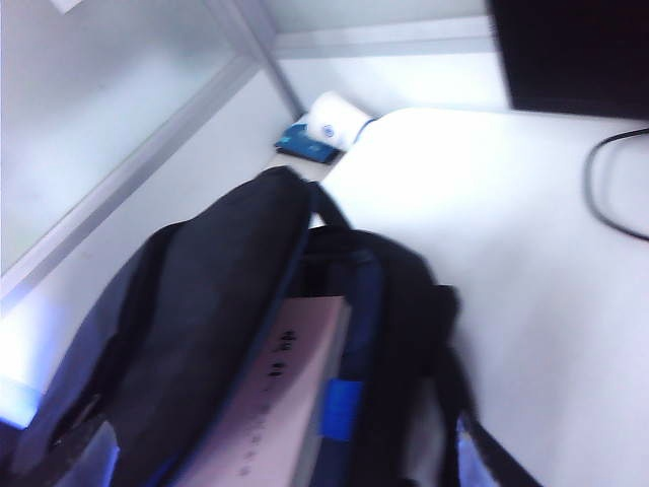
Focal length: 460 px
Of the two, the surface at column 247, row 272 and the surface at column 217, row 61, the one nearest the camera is the surface at column 247, row 272.
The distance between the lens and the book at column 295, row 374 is 36.1 cm.
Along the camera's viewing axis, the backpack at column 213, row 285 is 31.8 cm out.
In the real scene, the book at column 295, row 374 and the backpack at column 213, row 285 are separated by 10.1 cm, point to point.
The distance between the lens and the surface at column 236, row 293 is 29.7 cm.
